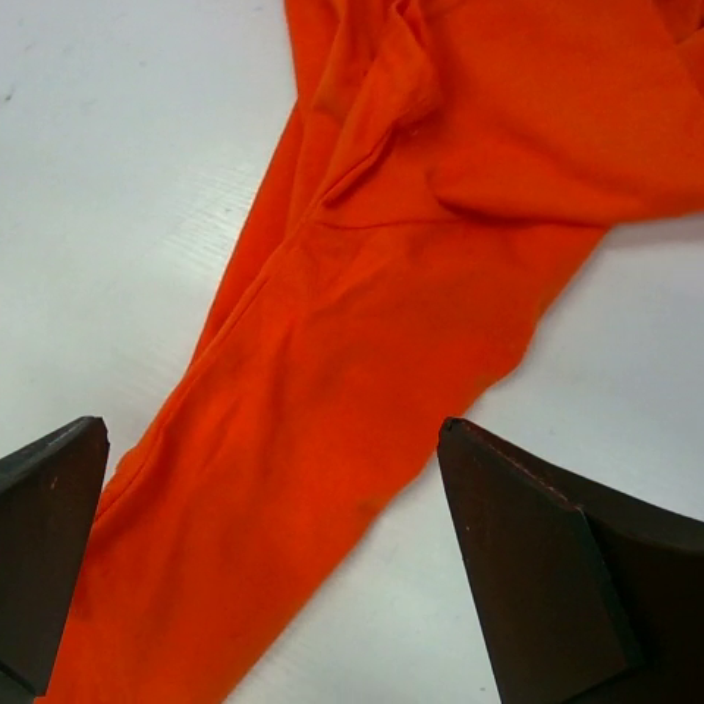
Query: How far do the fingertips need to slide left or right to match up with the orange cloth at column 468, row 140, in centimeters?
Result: right: 8.7 centimeters
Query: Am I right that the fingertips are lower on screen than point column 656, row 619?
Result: no
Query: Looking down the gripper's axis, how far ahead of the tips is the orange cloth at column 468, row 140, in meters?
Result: 0.154 meters
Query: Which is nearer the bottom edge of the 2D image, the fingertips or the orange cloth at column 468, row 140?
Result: the fingertips
